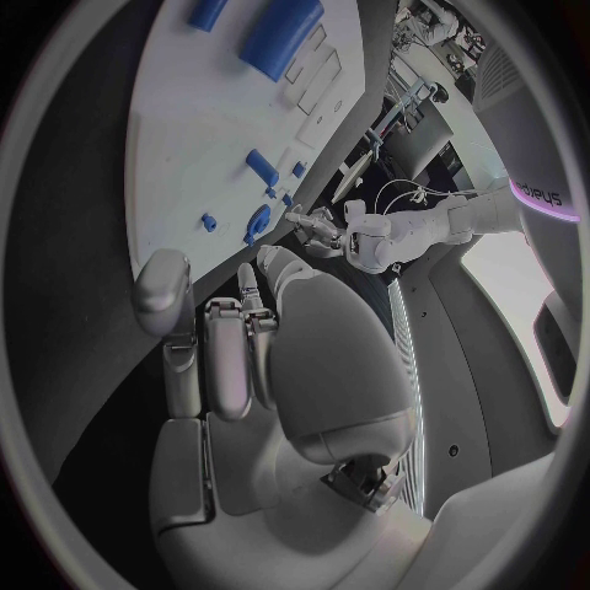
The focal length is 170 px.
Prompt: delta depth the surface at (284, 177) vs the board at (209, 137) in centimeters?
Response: Taking the board at (209, 137) as the reference, the surface at (284, 177) is farther away by 18 cm.

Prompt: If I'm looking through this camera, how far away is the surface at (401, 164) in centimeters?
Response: The camera sees the surface at (401, 164) at a depth of 102 cm.

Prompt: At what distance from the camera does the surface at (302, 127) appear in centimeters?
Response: The picture puts the surface at (302, 127) at a depth of 20 cm.

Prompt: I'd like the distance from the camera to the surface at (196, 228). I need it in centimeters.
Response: The surface at (196, 228) has a depth from the camera of 16 cm.

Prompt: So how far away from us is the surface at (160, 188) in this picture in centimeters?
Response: From the lens, the surface at (160, 188) is about 9 cm away.

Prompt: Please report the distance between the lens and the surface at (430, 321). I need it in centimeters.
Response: The camera is separated from the surface at (430, 321) by 146 cm.

